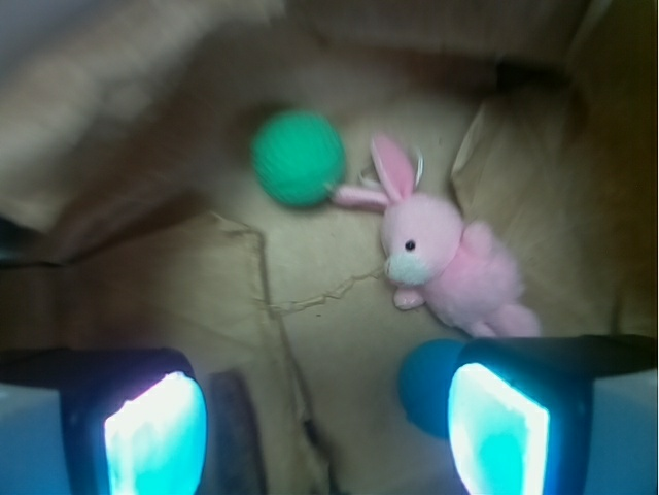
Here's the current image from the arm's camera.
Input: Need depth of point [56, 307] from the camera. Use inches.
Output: Approximately 6.2 in.
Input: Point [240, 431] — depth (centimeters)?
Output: Close to 15.6 cm.
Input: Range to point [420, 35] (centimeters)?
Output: 11.6 cm from the camera.
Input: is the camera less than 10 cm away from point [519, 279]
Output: no
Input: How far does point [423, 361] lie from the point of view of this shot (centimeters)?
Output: Depth: 14.2 cm.
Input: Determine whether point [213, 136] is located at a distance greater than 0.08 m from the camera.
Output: yes
